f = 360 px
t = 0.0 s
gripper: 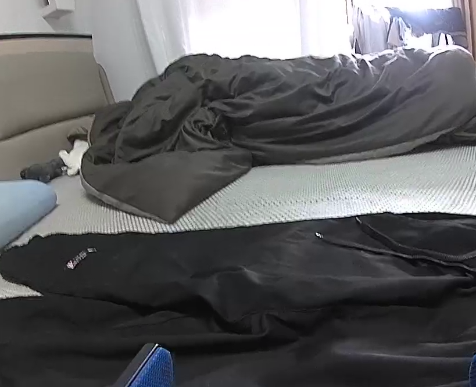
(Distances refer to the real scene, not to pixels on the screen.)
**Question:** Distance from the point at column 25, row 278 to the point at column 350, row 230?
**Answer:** 56.6 cm.

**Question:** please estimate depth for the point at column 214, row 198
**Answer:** 83.1 cm.

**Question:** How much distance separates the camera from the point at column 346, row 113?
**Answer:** 99.6 cm.

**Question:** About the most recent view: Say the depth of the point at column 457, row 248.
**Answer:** 35.5 cm.

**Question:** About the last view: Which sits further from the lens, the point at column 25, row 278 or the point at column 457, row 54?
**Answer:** The point at column 457, row 54.

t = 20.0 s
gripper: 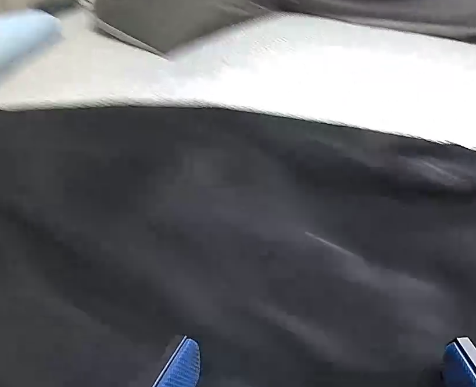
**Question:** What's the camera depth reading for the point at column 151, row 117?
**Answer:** 40.7 cm.

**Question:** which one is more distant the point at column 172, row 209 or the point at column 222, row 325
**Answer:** The point at column 172, row 209.

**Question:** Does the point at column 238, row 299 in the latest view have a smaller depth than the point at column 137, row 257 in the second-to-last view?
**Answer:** Yes.

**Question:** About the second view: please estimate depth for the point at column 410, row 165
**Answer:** 27.8 cm.

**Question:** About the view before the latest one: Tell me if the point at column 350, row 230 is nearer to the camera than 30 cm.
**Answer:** No.

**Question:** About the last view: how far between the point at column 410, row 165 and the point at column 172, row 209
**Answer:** 19.9 cm.

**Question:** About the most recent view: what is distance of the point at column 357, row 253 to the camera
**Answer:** 22.3 cm.

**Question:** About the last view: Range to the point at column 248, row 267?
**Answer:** 22.4 cm.

